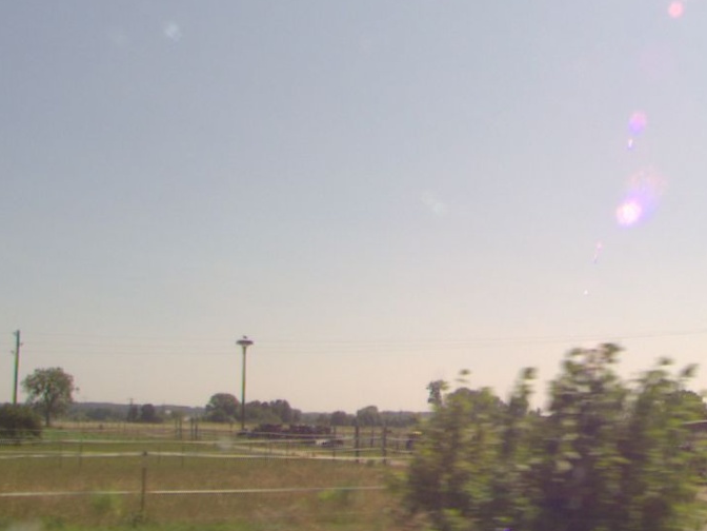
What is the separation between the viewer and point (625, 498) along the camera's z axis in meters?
5.93

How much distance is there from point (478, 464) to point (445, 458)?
0.98ft

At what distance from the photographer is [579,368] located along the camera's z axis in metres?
5.98

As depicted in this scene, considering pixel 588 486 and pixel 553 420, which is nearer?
pixel 588 486

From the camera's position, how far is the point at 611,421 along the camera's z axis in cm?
594

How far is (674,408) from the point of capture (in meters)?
6.25

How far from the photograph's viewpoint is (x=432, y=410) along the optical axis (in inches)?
330

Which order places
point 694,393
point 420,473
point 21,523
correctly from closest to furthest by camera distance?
point 694,393 < point 420,473 < point 21,523

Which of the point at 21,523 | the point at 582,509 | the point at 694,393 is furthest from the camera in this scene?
the point at 21,523

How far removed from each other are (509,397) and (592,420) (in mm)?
502

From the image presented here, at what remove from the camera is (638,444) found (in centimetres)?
589

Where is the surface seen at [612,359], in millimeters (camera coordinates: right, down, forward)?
(1502, 519, 5819)

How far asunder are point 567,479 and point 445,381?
8.56ft

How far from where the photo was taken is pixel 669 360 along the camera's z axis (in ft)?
19.2

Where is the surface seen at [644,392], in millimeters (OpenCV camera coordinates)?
(1725, 713, 5914)

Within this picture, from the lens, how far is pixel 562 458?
18.4 feet

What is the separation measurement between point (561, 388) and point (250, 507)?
65.2ft

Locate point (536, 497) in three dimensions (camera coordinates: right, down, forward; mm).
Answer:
(1040, 1264, 5723)

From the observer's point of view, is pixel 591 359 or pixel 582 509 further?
pixel 591 359

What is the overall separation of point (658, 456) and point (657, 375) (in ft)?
1.87

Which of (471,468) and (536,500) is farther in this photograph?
(471,468)

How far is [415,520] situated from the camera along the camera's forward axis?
7.50 metres

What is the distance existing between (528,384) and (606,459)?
2.02ft
